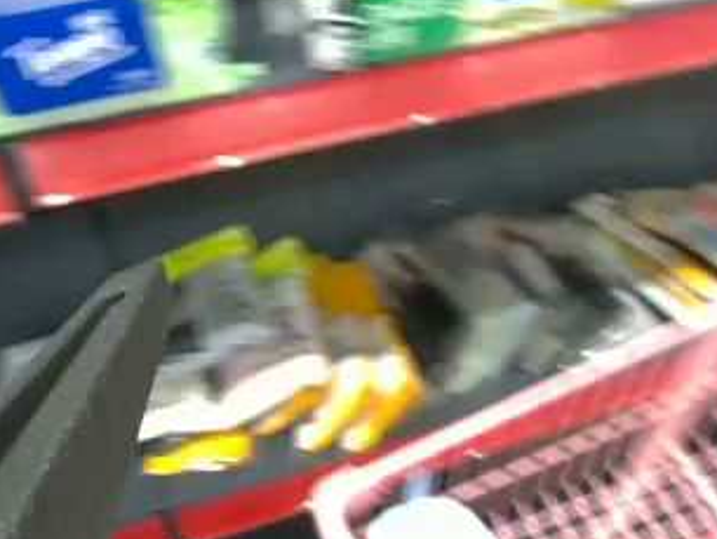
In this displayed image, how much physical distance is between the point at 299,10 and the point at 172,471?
480 mm

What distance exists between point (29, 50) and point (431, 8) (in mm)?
246

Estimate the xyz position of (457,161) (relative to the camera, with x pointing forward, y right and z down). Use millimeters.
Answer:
(930, 114, -126)

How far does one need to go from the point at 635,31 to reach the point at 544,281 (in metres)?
0.360

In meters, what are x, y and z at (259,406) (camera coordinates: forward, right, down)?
(0.801, -0.104, 0.141)

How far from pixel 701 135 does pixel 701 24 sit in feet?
1.534

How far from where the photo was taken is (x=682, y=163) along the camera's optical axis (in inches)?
40.05

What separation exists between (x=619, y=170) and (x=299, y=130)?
23.58 inches

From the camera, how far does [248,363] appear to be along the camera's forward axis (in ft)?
2.672

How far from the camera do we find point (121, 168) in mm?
510

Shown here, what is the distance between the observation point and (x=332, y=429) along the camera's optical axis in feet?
2.577

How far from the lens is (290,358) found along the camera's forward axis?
2.630ft

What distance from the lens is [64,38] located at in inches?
18.21

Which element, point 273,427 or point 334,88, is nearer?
point 334,88

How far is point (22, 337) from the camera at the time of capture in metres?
0.934

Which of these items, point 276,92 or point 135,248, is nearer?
point 276,92

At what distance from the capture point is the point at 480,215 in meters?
0.969

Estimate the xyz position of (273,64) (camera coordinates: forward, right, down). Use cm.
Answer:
(53.2, -5.7, -13.5)

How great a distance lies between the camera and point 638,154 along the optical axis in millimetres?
988

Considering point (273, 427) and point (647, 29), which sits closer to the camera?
point (647, 29)

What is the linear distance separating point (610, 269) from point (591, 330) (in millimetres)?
99
